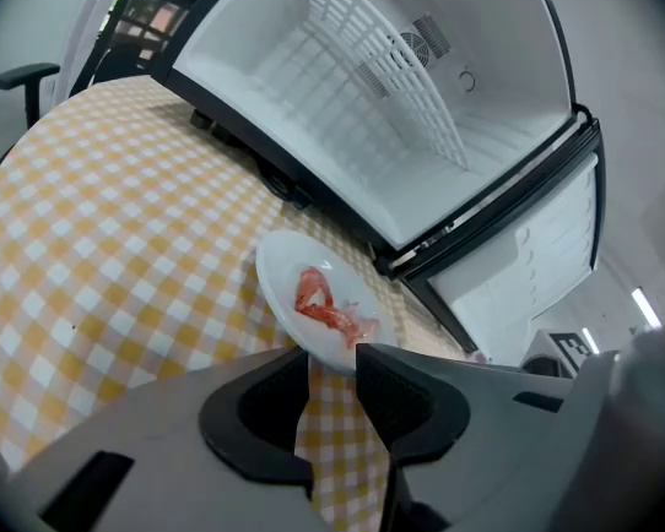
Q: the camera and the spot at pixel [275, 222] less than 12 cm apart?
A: No.
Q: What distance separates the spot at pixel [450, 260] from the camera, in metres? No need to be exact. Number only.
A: 0.25
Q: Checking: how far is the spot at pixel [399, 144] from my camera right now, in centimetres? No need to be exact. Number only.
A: 35
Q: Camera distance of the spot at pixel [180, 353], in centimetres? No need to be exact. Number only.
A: 7
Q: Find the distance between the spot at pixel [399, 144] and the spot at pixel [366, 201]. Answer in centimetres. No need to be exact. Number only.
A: 20
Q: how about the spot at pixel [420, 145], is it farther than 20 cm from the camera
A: Yes.
